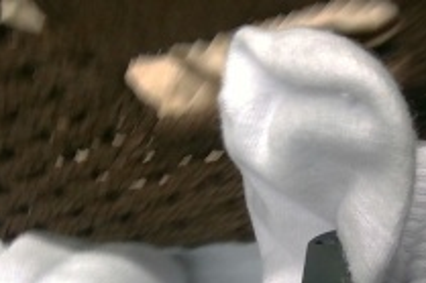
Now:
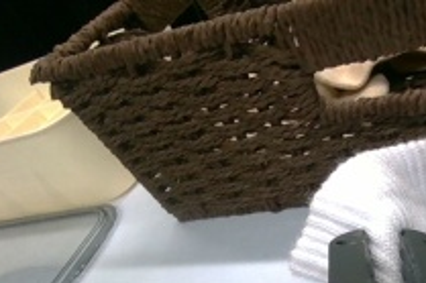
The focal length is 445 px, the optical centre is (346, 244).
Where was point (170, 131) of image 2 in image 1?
out of view
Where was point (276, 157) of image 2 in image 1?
[123, 187]
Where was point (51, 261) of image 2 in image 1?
out of view
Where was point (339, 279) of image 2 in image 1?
on the gripper
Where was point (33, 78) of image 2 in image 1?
out of view
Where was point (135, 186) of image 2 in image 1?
out of view
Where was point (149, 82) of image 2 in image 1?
out of view
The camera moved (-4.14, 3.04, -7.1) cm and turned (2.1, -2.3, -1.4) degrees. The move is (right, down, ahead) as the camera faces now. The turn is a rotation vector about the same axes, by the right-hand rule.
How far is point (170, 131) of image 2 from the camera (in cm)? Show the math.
In image 1: out of view, so can't triangulate
Depth by eye ≈ 24.8 cm
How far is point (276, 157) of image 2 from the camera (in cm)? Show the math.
In image 1: (123, 187)
Lens distortion: small
Corrected for the turn = (123, 187) rotated by (-2.1, 2.3, 1.4) degrees = (147, 199)
Disparity in x = 147 - 276 = -129 px
Pixels from centre = 147 - 346 = -199 px
Depth = (focal length · move right - pixels from centre · move ahead) / disparity = (445 · (-4.14) - (-199) · (-7.1)) / (-129) = (-1842.3 - 1412.9) / (-129) = -3255.2 / (-129) = 25.2 cm
